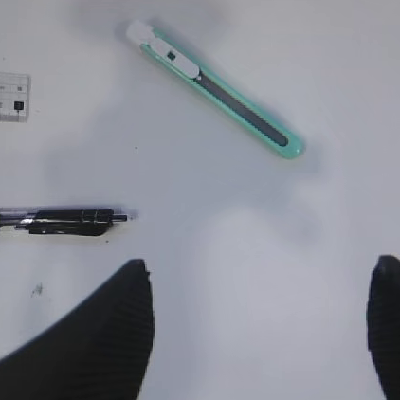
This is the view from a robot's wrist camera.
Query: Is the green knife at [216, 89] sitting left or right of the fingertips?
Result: left
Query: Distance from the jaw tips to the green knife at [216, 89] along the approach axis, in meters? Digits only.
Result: 0.181
